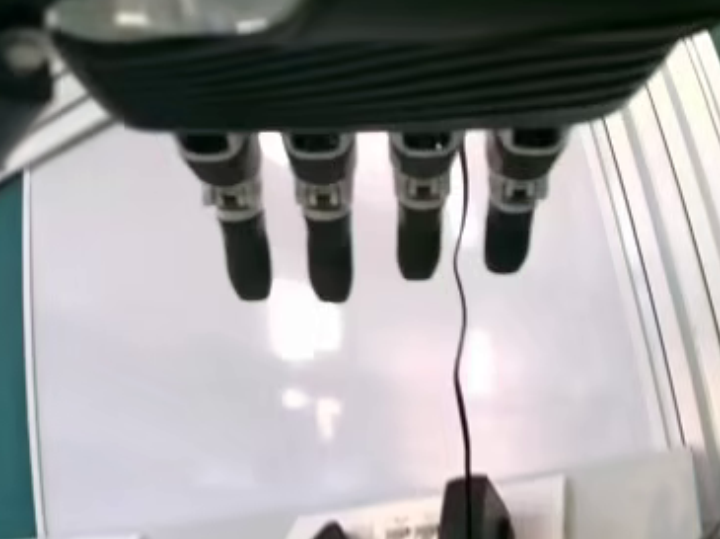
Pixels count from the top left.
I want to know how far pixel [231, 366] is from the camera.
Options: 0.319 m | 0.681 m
0.681 m
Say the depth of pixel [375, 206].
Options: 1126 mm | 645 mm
645 mm
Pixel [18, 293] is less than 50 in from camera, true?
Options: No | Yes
Yes
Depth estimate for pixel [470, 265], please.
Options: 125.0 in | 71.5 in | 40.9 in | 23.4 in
23.4 in
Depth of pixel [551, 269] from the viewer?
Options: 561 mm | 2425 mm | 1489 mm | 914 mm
561 mm
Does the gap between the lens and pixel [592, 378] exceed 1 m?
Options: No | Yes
No
